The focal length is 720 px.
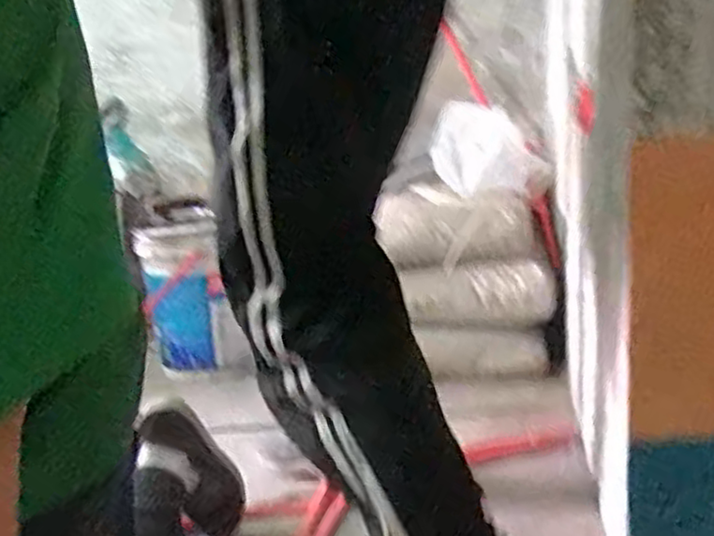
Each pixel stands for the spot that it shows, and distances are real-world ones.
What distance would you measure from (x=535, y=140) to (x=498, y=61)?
22.4cm

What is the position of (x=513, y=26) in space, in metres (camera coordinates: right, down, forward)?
(0.390, -0.603, 1.806)

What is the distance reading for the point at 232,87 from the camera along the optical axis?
64.1 cm

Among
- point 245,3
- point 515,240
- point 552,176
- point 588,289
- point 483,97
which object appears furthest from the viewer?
point 483,97

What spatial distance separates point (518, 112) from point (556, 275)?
0.577 metres

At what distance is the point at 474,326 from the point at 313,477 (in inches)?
20.07

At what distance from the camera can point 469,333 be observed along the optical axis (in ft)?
5.002

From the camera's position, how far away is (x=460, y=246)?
1485 millimetres

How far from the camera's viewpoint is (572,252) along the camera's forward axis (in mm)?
1435

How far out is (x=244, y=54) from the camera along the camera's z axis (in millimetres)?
631

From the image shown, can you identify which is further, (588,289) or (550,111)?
(550,111)

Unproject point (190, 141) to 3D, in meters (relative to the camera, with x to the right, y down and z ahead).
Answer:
(-0.158, -0.120, 0.686)

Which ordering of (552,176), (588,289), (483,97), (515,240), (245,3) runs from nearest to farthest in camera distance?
(245,3) < (588,289) < (515,240) < (552,176) < (483,97)

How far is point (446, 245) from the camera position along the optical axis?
149.9 centimetres

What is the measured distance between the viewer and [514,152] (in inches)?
66.02

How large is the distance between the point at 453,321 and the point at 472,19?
820mm

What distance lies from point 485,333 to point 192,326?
0.629 meters

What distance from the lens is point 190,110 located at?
679 millimetres

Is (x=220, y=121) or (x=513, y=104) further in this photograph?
(x=513, y=104)

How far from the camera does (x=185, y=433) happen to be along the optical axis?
1100 millimetres

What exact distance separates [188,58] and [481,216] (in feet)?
3.010

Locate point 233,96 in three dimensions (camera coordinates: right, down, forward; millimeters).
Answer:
(-109, -152, 638)

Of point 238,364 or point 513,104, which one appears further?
point 513,104
